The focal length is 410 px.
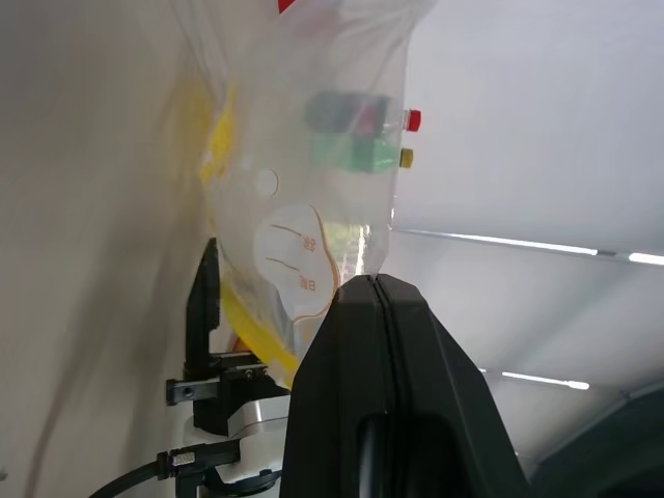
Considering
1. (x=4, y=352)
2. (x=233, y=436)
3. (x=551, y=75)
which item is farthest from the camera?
(x=551, y=75)

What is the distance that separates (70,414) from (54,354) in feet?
0.10

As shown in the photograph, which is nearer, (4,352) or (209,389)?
(4,352)

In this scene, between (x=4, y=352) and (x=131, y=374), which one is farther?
(x=131, y=374)

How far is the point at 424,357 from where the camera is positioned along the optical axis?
2.56 inches

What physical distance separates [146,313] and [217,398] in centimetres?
5.9

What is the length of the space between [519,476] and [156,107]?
0.21 m

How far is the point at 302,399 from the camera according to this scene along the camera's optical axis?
0.208ft

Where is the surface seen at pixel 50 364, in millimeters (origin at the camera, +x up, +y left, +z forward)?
(-42, 106, 151)

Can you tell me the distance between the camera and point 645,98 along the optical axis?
84.0 cm

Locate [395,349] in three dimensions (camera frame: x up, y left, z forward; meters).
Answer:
(-0.016, -0.010, 0.067)

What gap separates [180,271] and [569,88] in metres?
0.91

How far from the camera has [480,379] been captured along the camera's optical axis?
2.55 inches

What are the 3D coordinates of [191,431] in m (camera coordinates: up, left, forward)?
(-0.102, 0.081, 0.232)

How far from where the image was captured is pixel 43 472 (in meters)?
0.15

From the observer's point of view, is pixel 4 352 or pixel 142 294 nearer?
pixel 4 352

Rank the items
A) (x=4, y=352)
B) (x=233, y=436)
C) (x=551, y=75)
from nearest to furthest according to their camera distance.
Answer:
(x=4, y=352)
(x=233, y=436)
(x=551, y=75)

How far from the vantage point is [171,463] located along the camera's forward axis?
186mm

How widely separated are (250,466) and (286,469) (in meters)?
0.15

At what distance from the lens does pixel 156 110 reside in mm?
202

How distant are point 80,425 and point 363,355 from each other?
16.4cm

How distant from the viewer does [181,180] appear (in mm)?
236

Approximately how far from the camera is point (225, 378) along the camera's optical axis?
0.715ft
